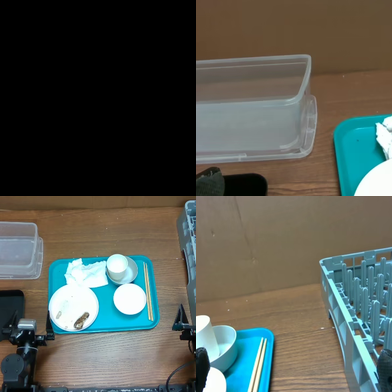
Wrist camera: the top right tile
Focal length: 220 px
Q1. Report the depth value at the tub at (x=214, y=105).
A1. Roughly 31.4 cm from the viewpoint.

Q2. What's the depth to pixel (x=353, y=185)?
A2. Roughly 27.0 cm from the viewpoint.

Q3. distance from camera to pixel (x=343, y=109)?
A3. I'd estimate 43.9 cm.

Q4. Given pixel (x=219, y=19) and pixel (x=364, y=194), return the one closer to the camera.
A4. Pixel (x=364, y=194) is closest.

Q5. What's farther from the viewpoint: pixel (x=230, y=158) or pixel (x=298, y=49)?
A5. Pixel (x=298, y=49), I'd say.

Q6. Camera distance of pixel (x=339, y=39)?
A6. Estimated at 56.3 cm.

